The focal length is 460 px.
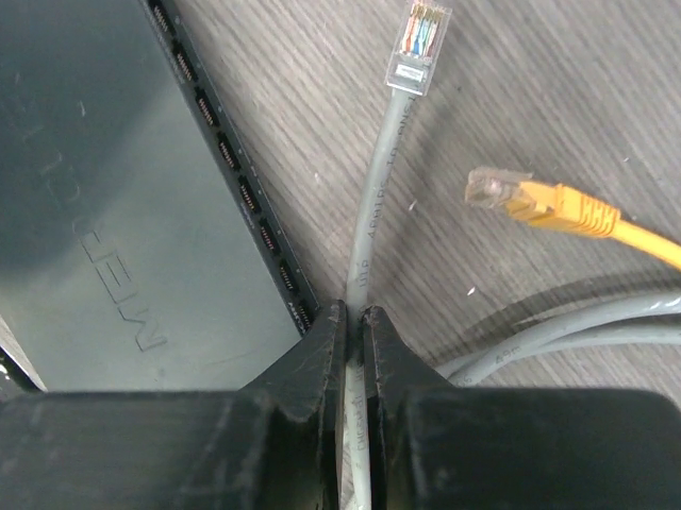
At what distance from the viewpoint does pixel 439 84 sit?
137 mm

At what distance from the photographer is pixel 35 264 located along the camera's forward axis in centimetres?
15.5

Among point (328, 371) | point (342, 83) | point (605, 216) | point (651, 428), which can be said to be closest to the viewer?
point (651, 428)

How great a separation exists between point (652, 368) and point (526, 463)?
147 millimetres

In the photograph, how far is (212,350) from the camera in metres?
0.149

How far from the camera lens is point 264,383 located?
8.3 centimetres

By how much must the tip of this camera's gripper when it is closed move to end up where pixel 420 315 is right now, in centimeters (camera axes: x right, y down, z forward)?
(2.3, 0.1, 0.7)

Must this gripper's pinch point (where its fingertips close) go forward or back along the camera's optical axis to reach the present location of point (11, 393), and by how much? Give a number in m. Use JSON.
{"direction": "forward", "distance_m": 0.056}

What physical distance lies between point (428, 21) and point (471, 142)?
0.133 ft

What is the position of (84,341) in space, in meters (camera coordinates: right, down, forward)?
(-0.086, 0.029, 0.158)

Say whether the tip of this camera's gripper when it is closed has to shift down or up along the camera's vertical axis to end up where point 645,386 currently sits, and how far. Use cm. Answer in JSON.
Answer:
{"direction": "down", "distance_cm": 2.4}

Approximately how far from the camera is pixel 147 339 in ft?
0.502

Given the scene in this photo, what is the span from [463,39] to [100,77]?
10.5 centimetres

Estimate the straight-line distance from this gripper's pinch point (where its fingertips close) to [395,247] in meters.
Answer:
0.026

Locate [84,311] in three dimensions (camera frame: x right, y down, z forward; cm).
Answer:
(-8.4, 1.9, 15.5)

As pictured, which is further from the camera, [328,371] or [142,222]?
[142,222]

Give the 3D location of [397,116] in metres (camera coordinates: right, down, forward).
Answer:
(0.015, -0.036, 0.118)

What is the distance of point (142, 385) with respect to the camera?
0.158 metres

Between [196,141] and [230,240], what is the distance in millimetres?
30

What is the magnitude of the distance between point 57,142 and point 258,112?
0.060 m

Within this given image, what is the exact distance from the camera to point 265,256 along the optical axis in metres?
0.138

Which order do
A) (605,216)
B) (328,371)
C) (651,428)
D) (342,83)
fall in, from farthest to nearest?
(342,83)
(605,216)
(328,371)
(651,428)

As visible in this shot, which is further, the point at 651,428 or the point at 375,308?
the point at 375,308

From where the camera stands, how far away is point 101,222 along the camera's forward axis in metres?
0.146

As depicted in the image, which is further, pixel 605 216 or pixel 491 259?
pixel 491 259

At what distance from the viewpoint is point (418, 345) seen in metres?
0.160

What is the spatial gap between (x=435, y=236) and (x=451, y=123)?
0.035m
